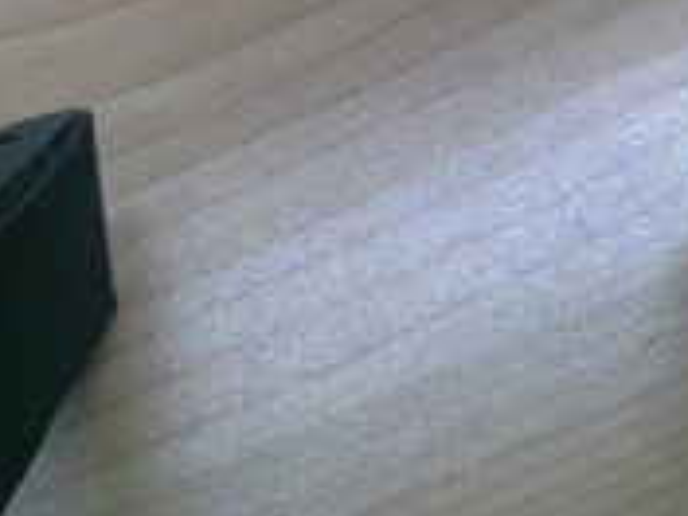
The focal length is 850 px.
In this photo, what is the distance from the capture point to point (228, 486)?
9.7 centimetres

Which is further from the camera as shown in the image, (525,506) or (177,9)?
(177,9)

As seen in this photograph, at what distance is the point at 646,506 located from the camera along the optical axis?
0.311 feet

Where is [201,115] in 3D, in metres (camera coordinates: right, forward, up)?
(-0.019, 0.112, 0.019)

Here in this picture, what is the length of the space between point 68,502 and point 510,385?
0.167ft

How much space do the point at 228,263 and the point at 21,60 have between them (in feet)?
0.138

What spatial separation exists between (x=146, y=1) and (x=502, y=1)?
50mm

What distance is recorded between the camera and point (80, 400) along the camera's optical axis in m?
0.101

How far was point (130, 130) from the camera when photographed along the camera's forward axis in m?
0.112

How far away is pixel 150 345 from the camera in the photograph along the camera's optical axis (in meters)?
0.103

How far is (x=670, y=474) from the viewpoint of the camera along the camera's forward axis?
0.096 metres

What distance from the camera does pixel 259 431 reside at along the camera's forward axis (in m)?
0.099

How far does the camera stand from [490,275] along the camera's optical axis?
104mm

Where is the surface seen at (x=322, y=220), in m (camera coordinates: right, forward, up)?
(-0.003, 0.107, 0.005)

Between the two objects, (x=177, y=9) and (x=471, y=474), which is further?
(x=177, y=9)

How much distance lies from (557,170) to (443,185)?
0.049 feet

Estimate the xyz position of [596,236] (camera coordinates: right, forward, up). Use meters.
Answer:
(0.032, 0.105, 0.003)

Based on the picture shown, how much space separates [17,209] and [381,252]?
0.151ft

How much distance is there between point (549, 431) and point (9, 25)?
9.0 centimetres

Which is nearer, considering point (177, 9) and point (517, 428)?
point (517, 428)

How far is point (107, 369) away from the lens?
102mm
